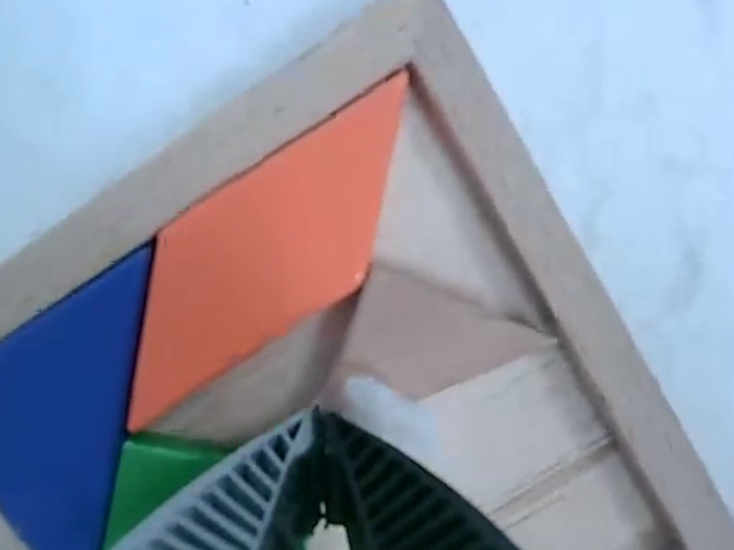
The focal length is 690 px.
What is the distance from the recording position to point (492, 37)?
12.5 cm

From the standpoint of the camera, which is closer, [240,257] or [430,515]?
[430,515]

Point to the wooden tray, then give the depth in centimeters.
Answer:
[255, 134], 12.2 centimeters

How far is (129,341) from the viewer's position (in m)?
0.120

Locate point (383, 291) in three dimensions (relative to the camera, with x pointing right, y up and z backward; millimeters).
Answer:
(3, -3, -124)

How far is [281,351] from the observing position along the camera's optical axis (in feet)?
0.413

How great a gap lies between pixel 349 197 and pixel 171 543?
0.204ft

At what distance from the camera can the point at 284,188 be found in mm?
120

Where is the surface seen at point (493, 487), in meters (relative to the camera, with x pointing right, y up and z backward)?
(0.024, -0.041, -0.131)

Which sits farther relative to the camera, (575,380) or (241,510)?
(575,380)

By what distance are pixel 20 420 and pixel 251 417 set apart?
4.0 centimetres

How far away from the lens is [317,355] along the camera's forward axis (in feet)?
0.415

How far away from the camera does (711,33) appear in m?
0.127

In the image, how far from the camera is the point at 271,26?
0.122m

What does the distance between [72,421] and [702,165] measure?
0.122 meters

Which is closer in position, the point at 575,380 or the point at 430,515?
the point at 430,515

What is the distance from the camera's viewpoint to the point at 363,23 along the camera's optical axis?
0.122m

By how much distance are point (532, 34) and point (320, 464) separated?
0.084 metres
